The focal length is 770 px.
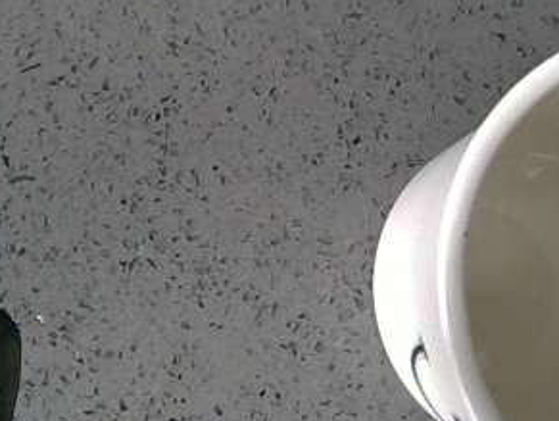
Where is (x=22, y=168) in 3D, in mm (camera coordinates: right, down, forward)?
(-71, -12, 208)

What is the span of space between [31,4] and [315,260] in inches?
4.27

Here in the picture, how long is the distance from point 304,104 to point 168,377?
0.276 feet

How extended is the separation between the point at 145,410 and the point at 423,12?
0.137 metres

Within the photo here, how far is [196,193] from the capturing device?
0.696 ft

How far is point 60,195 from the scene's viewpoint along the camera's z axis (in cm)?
20.9

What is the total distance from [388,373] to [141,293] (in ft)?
0.233

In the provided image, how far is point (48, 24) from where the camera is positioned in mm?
214

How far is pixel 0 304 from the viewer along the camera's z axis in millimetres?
204

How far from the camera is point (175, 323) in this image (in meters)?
0.208

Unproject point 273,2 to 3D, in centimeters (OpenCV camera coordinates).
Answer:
(-0.2, -6.0, 22.0)

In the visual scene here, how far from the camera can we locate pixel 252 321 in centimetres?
21.0

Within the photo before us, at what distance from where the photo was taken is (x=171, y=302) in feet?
0.685

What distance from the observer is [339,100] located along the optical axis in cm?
21.9

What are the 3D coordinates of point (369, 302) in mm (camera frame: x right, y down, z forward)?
(25, 25, 213)

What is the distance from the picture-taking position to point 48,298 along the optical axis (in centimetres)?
20.6

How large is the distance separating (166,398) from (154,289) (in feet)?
0.096

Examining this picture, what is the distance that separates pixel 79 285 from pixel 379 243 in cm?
8.1
